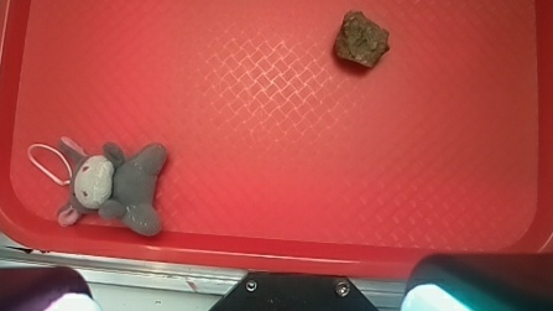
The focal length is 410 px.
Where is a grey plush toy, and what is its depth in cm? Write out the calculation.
Location: (111, 183)
Edges: (108, 218), (113, 142)
Size in the image = sqrt((113 - 108)^2 + (218 - 142)^2) = 76 px
True size ≈ 4.9 cm
Distance = focal length * true size / size in the image = 410 * 4.9 / 76 = 26.4 cm
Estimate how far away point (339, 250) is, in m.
0.277
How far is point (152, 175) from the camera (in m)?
0.273
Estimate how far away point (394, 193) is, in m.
0.284
